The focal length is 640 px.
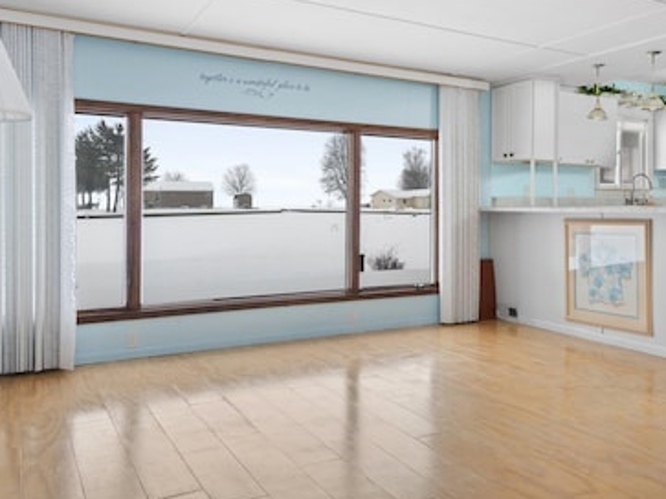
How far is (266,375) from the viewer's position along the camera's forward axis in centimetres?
493

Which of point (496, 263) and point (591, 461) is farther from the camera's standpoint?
point (496, 263)

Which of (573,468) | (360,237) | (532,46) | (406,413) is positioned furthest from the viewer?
(360,237)

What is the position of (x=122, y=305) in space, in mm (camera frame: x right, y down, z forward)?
(-1694, 439, 5601)

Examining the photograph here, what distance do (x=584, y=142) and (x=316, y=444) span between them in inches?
198

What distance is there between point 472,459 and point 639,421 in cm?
116

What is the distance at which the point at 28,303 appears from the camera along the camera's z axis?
200 inches

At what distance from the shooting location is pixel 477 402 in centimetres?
407

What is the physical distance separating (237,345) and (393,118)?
2.68 metres

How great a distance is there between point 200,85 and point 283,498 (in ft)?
12.6

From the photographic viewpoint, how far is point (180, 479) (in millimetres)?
3141

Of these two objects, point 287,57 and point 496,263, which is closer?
point 287,57

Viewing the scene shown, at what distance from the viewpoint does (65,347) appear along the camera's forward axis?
17.0ft

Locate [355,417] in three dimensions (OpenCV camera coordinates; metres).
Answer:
(0.15, 0.99, 3.90)

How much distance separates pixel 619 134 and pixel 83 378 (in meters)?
6.09

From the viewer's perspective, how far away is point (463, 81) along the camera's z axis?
655 centimetres

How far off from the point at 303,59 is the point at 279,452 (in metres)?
3.67

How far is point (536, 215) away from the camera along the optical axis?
21.3 feet

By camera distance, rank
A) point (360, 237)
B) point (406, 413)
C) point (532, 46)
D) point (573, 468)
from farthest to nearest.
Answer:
point (360, 237)
point (532, 46)
point (406, 413)
point (573, 468)

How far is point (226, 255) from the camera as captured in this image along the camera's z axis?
6.12 m

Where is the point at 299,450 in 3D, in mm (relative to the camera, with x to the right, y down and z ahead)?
(-150, 1020, 3419)

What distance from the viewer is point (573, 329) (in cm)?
599

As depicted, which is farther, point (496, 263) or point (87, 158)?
point (496, 263)
